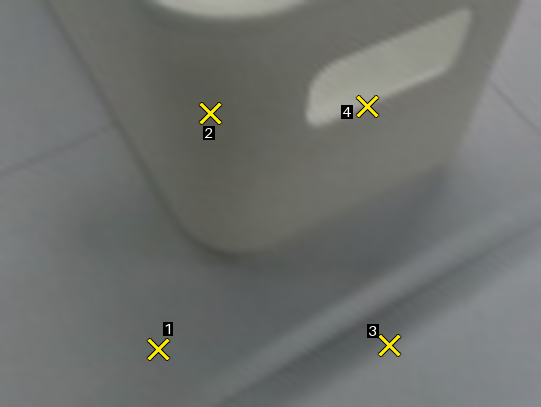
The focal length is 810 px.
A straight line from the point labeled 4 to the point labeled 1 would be 8.0 cm long.
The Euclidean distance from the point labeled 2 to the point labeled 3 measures 8.0 cm.
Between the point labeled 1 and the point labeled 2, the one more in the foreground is the point labeled 2.
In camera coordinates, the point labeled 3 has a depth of 20.5 cm.
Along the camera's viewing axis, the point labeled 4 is 18.2 cm out.
